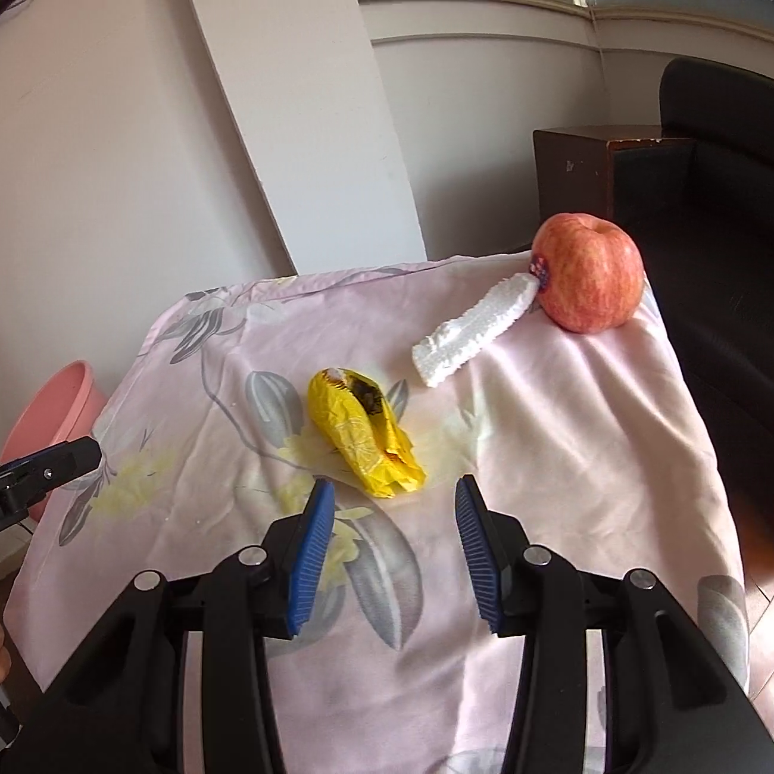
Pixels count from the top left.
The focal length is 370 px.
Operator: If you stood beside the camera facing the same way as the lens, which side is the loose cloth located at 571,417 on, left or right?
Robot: right
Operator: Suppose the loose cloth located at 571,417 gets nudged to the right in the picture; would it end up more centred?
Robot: no
